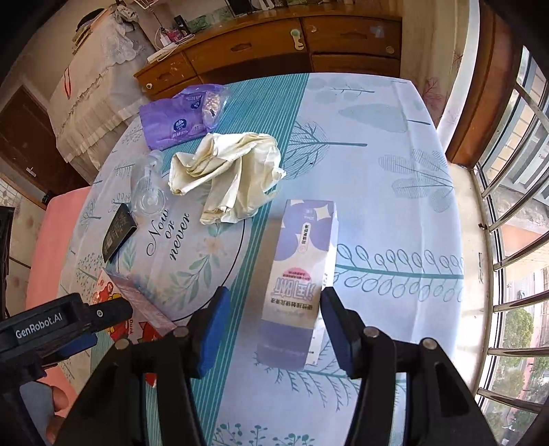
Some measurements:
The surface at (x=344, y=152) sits 19.2 cm from the camera.
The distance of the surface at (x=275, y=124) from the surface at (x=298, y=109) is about 3.9 cm.
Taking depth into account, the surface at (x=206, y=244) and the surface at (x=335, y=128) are 18.7 cm apart.
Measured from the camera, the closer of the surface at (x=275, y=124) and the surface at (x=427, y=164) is the surface at (x=427, y=164).
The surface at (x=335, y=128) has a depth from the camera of 20.7 cm.
